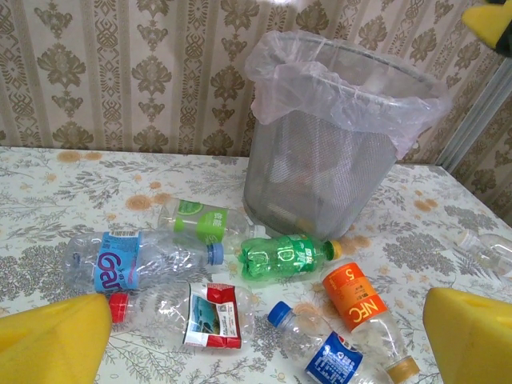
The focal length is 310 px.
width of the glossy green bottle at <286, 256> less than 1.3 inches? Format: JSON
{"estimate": false}
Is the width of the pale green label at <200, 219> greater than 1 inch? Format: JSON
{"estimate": true}
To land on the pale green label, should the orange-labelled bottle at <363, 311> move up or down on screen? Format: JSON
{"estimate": "up"}
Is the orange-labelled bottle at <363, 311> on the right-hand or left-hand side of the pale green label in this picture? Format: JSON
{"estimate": "right"}
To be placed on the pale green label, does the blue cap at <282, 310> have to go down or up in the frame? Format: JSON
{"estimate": "up"}
